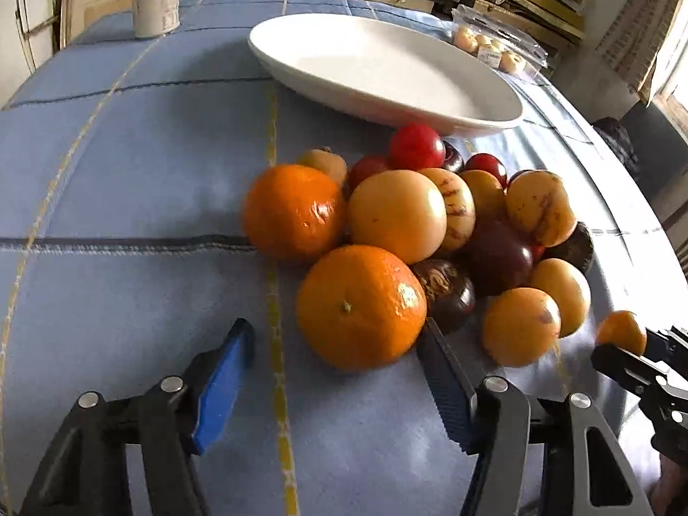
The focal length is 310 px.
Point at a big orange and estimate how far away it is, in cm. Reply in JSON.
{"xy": [361, 306], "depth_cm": 9.7}
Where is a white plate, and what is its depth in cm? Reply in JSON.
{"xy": [375, 71], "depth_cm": 27.0}
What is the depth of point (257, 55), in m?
0.19
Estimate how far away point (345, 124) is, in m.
0.21
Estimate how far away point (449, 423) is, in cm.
7.7
